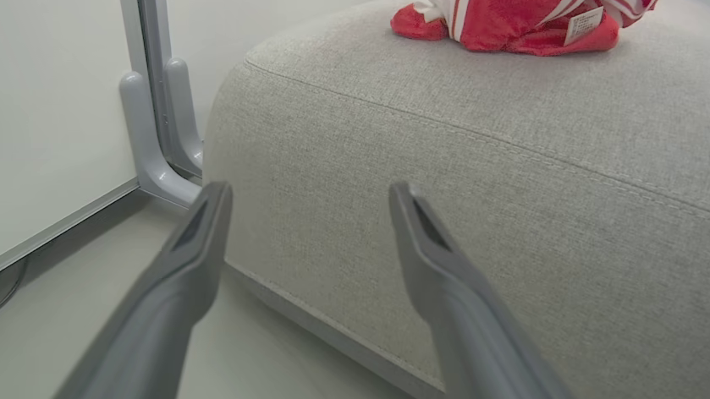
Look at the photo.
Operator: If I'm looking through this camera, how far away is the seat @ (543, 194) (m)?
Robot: approximately 0.265 m
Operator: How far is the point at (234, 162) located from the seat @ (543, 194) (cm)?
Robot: approximately 25.9 cm
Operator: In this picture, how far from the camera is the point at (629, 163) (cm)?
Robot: approximately 25.7 cm
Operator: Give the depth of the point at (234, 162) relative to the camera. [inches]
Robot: approximately 15.0 in
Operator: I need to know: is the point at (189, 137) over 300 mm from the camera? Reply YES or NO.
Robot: YES
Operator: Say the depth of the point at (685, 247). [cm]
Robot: approximately 24.0 cm
